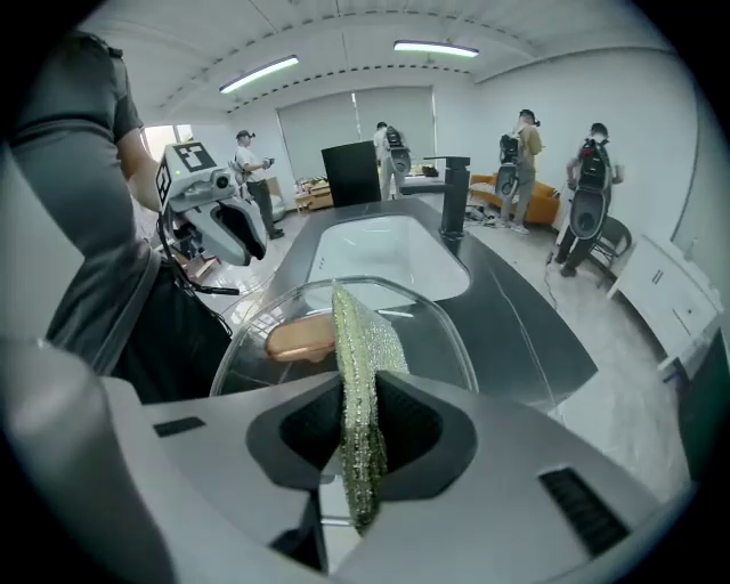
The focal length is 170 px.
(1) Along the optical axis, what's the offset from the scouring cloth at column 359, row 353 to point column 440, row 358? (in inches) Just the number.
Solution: 2.8
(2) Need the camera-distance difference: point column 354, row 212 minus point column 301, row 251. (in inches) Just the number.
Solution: 8.4
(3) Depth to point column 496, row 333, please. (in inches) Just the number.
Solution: 7.3
